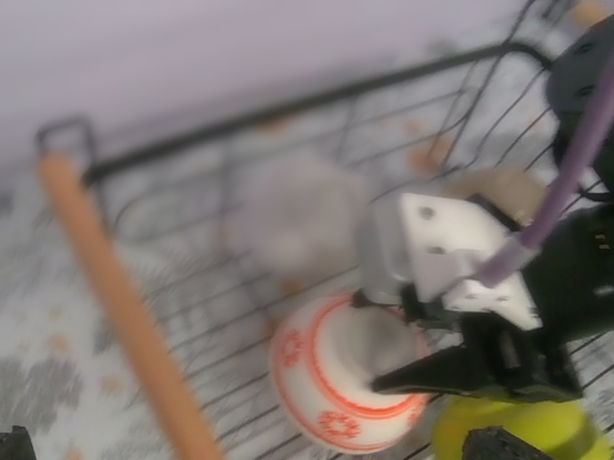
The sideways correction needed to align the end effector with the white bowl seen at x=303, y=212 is five centimetres to the right.
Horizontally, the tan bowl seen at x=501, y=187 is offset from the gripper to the right.
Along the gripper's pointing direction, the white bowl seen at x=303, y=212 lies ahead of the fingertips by thirty-four centimetres.
